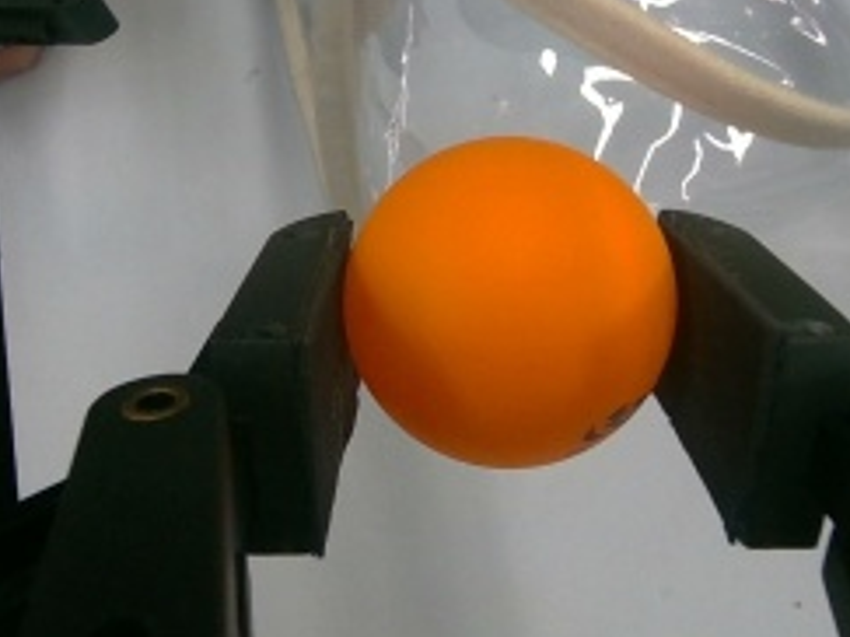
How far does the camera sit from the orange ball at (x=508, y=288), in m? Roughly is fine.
0.09 meters
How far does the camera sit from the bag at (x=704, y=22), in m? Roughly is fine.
0.32 meters
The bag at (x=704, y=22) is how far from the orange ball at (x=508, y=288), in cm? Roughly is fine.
28 centimeters
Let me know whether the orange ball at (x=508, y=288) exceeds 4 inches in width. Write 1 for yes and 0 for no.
0
